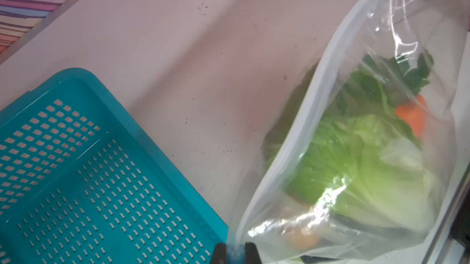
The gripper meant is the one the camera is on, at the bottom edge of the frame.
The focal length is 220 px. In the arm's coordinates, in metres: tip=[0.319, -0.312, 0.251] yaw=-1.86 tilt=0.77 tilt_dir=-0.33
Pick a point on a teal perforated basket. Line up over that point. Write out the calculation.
Teal perforated basket: pixel (70, 233)
Going straight down, the gripper lands at: (231, 259)
Error right in the picture ≈ -0.216 m
Error up in the picture ≈ -0.013 m (as if seen from straight overhead; perspective puts the point's pixel above the landing spot)
Picture right, in the arm's axes = (cos(yaw), sin(yaw)) = (cos(-1.86), sin(-1.86)) = (-0.285, -0.958)
Picture up, in the arm's axes = (-sin(yaw), cos(yaw)) = (0.958, -0.285)
Move = error right × picture right + error up × picture up = -0.216 × (-0.285, -0.958) + (-0.013) × (0.958, -0.285) = (0.049, 0.211) m
New position = tip + move = (0.319, -0.312) + (0.049, 0.211) = (0.368, -0.101) m
Distance to move = √(0.049² + 0.211²) = 0.217 m
Lined up before moving (within 0.02 m)? 0.217 ≥ 0.02, so no
